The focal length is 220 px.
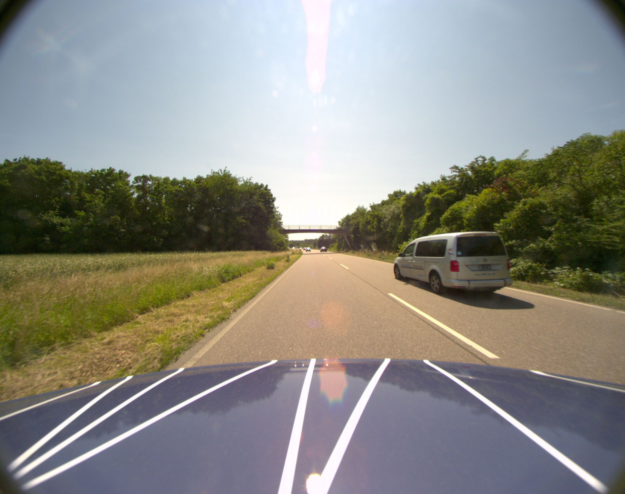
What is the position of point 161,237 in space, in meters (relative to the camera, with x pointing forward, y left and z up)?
(39.48, 27.38, 2.10)

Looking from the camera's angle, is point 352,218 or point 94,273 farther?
point 352,218

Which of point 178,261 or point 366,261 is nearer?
point 178,261

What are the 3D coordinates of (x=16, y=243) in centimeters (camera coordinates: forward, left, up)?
(3438, 4651, 98)

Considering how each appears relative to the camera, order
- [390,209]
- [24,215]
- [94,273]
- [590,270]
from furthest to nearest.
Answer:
[24,215] > [390,209] > [94,273] > [590,270]

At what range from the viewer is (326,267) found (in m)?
16.8

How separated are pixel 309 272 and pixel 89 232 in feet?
133

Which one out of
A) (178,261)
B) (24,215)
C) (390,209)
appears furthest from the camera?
(24,215)

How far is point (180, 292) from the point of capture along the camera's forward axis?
7039mm

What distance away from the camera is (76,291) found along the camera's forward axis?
5.25 m

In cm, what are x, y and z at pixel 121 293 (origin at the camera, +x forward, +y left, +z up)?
(590, 516, -119)

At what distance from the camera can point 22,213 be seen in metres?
33.4

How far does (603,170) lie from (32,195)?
6149 cm

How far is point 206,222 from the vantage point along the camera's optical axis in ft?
132

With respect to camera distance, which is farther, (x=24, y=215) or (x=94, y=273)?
(x=24, y=215)

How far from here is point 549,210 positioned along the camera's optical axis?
9509 mm

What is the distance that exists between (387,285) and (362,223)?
34264 mm

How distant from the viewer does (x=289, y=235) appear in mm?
63307

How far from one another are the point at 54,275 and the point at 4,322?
3.64 meters

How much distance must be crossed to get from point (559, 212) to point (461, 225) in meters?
6.31

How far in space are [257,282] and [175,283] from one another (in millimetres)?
3476

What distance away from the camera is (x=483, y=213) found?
1358 cm

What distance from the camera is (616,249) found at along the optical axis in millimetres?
6981
